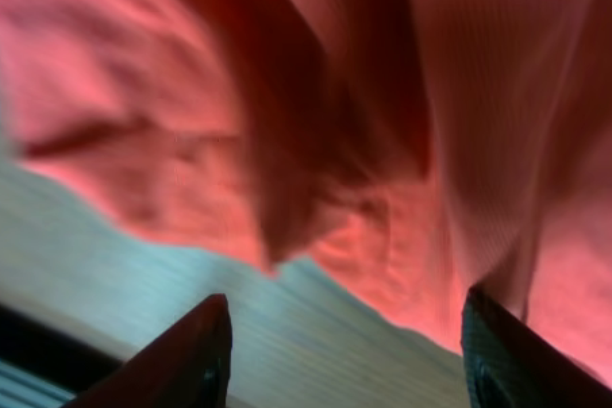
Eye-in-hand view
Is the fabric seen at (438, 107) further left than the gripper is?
nope
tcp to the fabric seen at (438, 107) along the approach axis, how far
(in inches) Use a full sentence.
Counting only the direction the gripper points, the fabric seen at (438, 107) is ahead of the jaw tips by 1.4 in.
